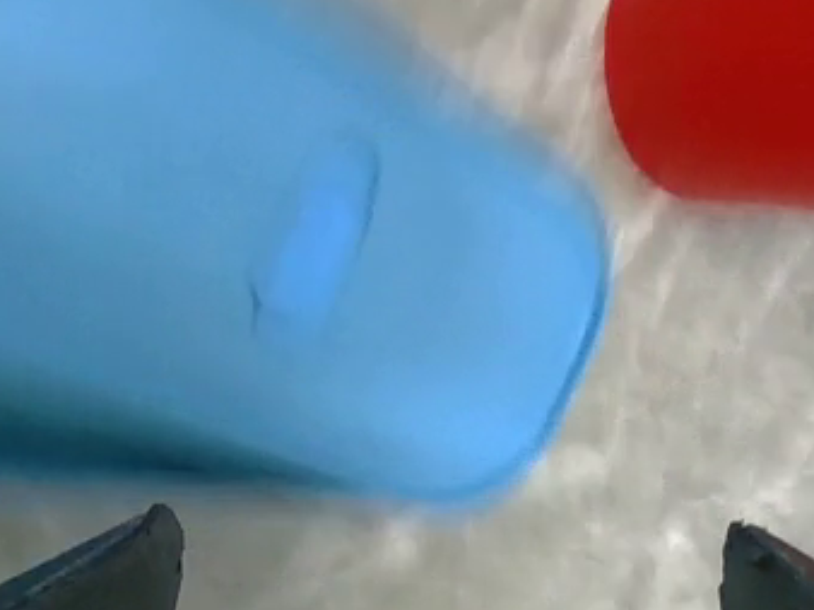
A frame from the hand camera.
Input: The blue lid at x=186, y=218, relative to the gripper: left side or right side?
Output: left
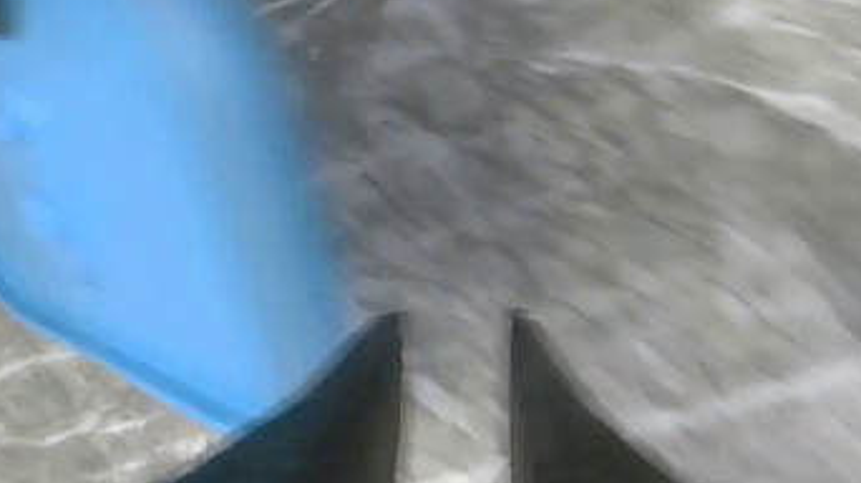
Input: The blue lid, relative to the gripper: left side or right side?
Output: left
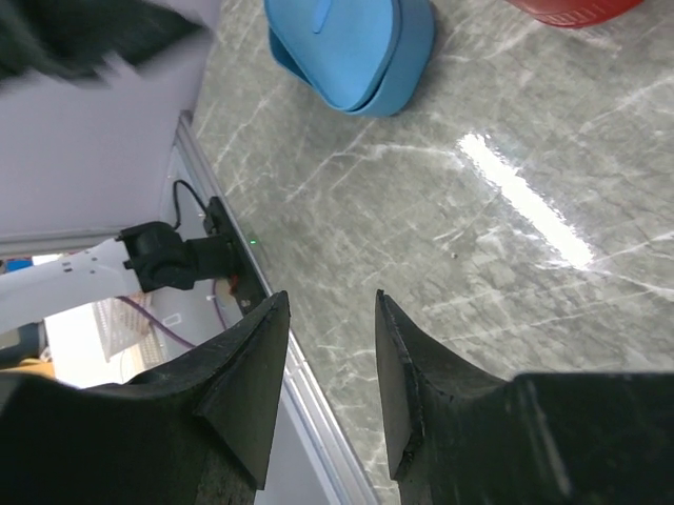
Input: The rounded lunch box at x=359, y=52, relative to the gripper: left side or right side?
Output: right
